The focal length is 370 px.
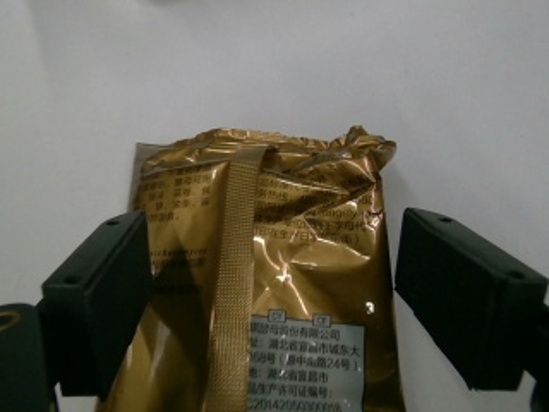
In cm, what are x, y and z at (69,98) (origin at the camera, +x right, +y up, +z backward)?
(-8.9, 4.6, -15.4)

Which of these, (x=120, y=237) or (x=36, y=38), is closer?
(x=120, y=237)

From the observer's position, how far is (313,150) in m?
0.12

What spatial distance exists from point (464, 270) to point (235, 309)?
51 millimetres

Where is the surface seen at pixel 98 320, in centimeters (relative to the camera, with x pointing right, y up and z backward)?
(-3.0, -2.0, -6.1)

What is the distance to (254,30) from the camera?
0.17 metres

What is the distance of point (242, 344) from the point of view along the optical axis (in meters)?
0.09

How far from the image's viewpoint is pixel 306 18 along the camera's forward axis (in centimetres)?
16.9

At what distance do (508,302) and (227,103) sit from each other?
121mm

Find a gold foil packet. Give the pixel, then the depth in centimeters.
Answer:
[283, 284], 10.0 centimeters

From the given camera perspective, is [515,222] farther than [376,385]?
Yes

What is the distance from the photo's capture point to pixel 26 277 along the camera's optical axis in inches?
5.07

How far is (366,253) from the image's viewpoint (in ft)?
0.34

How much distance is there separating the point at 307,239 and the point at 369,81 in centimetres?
8.7

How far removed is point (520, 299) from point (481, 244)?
0.01 metres

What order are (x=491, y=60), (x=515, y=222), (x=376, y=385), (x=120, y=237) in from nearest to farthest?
1. (x=120, y=237)
2. (x=376, y=385)
3. (x=515, y=222)
4. (x=491, y=60)

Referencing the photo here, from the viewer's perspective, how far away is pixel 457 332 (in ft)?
0.25

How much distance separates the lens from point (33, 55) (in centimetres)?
16.1
